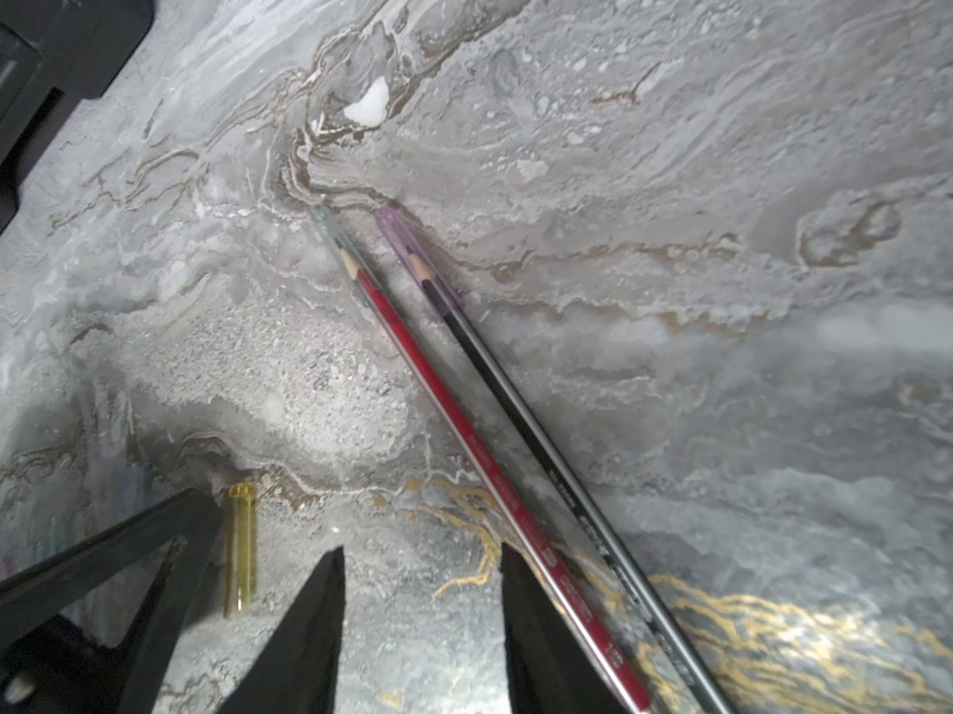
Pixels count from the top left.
Is the black pencil at (522, 395) within a radius of 150 millimetres around the gripper fingertips? Yes.
Please report the left/right offset of the red pencil at (467, 432) from the gripper. (Unit: mm) 13 millimetres to the right.
What offset, measured in the gripper's frame, separates the fingertips from the greenish cover at (331, 231)? (Unit: mm) 41 millimetres to the left, 55 millimetres up, 105 millimetres forward.
Does pointing the jaws straight at the purple cover at (399, 231) require an upward or a downward shift in the gripper camera image? Up.
If I wanted my jaws lined up with the purple cover at (399, 231), how far would I slide sideways? (Unit: mm) 11 millimetres to the left.
What is the depth gap between the gripper fingertips and the red pencil at (467, 432), along the approach direction only? (Unit: mm) Roughly 46 millimetres.
Tell me the along-axis distance from the gripper's tips to the purple cover at (399, 231). (Unit: mm) Roughly 89 millimetres.
